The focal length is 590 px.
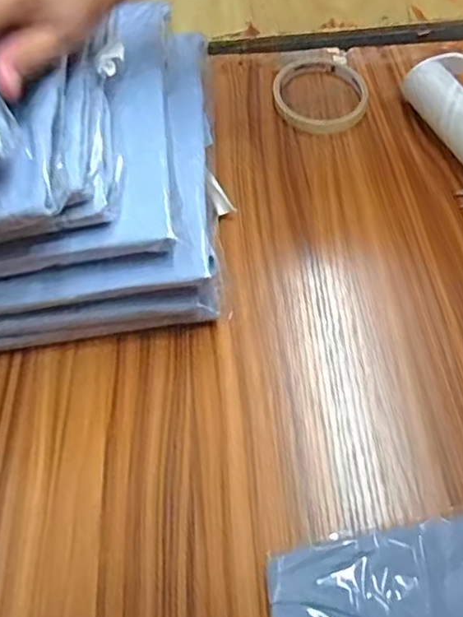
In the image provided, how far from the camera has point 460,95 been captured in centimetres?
43.9

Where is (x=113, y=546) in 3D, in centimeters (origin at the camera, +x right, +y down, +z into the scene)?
(-5.9, 12.8, 35.9)

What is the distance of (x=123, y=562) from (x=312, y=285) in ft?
0.662

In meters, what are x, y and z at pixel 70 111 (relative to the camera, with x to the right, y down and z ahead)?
(-0.087, -0.113, 0.348)

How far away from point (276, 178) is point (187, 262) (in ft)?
0.504

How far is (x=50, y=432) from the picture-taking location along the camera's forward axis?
1.294 ft

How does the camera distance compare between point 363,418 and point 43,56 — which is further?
point 363,418

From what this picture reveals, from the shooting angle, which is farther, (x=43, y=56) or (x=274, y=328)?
(x=274, y=328)

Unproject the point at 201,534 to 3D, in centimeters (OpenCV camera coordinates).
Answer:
(-1.2, 12.3, 35.4)

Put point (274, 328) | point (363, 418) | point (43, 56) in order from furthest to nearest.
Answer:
point (274, 328) > point (363, 418) > point (43, 56)

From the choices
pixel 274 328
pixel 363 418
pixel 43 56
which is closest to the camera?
pixel 43 56

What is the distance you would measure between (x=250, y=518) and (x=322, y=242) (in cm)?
19.9

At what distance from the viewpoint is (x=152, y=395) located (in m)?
0.396

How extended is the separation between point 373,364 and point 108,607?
19.8 centimetres

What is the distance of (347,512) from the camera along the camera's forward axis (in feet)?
1.111

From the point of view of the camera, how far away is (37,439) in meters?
0.393

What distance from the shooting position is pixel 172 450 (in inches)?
14.94

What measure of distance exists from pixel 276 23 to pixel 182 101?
0.206 m

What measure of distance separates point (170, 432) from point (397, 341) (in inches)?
6.10

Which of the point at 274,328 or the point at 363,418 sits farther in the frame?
the point at 274,328

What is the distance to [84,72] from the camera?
14.75 inches

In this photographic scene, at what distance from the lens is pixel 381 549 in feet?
1.035

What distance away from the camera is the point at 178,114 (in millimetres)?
426
